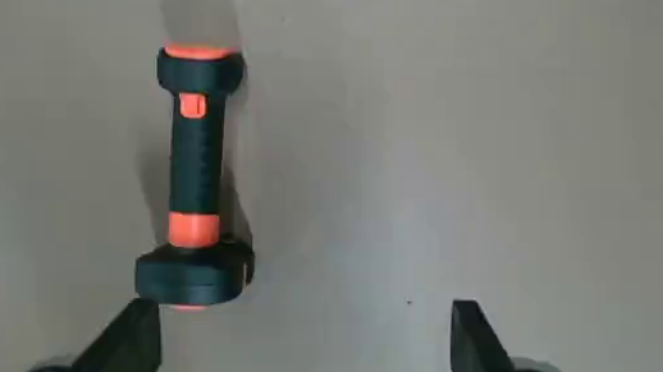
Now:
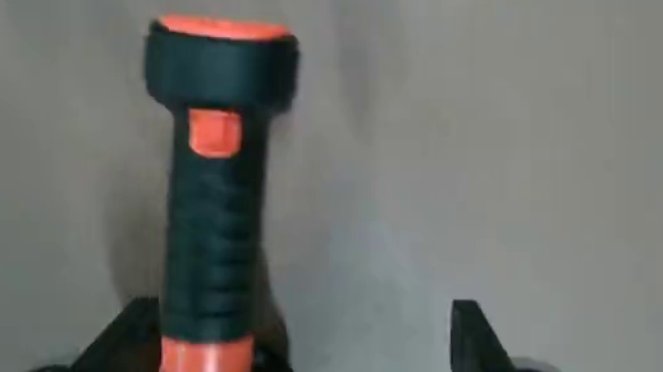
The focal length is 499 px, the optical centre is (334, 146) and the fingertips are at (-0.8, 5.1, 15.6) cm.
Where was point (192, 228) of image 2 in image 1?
[184, 155]
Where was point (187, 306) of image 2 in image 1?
[181, 194]
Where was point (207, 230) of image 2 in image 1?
[192, 156]
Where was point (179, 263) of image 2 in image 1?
[178, 173]
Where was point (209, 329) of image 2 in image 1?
[193, 208]
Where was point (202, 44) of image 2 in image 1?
[184, 61]
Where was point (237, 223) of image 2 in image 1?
[207, 151]
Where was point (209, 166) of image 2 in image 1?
[191, 122]
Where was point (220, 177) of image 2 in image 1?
[197, 127]
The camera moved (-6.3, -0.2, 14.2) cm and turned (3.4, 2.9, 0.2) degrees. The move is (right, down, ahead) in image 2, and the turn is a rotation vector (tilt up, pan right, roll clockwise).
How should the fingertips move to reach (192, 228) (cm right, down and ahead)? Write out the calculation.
Same point in image 1: (184, 155)
Lens distortion: small
Corrected for the turn = (184, 155) rotated by (-3.4, -2.9, -0.2) degrees = (156, 186)
Shift in y = 186 - 228 = -42 px
Pixels from centre = 186 - 146 = 40 px
Depth = (focal length · move down - pixels from centre · move ahead) / shift = (499 · (-0.2) - 40 · 14.2) / (-42) = (-99.8 - 568) / (-42) = -667.8 / (-42) = 15.9 cm
Right of the camera = (x - centre x) · depth / focal length = (192 - 334) · 15.9 / 499 = -4.5 cm
Down from the camera = (y - centre y) · depth / focal length = (228 - 146) · 15.9 / 499 = 2.6 cm
Offset = (right, down, depth) - fingertips = (-4.5, 2.6, 15.9) - (-0.8, 5.1, 15.6) = (-3.7, -2.5, 0.3) cm
Would the fingertips close on that exact spot? no
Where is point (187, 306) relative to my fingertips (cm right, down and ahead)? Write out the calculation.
Same point in image 1: (181, 194)
Lens distortion: small
Corrected for the turn = (181, 194) rotated by (-3.4, -2.9, -0.2) degrees = (152, 226)
Shift in y = 226 - 306 = -80 px
Pixels from centre = 226 - 146 = 80 px
Depth = (focal length · move down - pixels from centre · move ahead) / shift = (499 · (-0.2) - 80 · 14.2) / (-80) = (-99.8 - 1136) / (-80) = -1235.8 / (-80) = 15.4 cm
Right of the camera = (x - centre x) · depth / focal length = (187 - 334) · 15.4 / 499 = -4.5 cm
Down from the camera = (y - centre y) · depth / focal length = (306 - 146) · 15.4 / 499 = 4.9 cm
Offset = (right, down, depth) - fingertips = (-4.5, 4.9, 15.4) - (-0.8, 5.1, 15.6) = (-3.7, -0.2, -0.2) cm
Would the fingertips close on that exact spot? maybe
